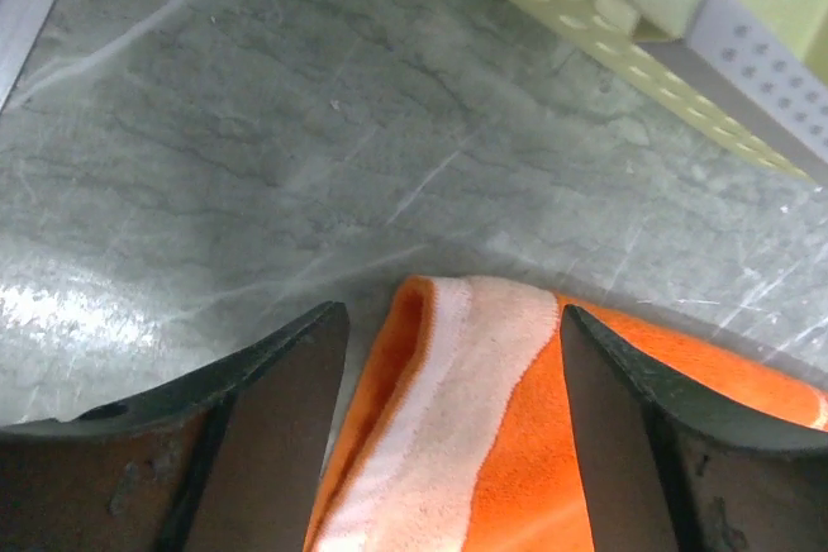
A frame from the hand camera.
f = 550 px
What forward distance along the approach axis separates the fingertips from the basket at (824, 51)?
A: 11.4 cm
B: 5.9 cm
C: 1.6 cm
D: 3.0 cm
A
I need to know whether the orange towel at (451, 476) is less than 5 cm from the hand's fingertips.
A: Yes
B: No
B
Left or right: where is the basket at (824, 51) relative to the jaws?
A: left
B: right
B
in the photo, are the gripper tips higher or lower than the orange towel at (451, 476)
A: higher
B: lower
A
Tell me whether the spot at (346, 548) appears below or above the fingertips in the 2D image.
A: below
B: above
A
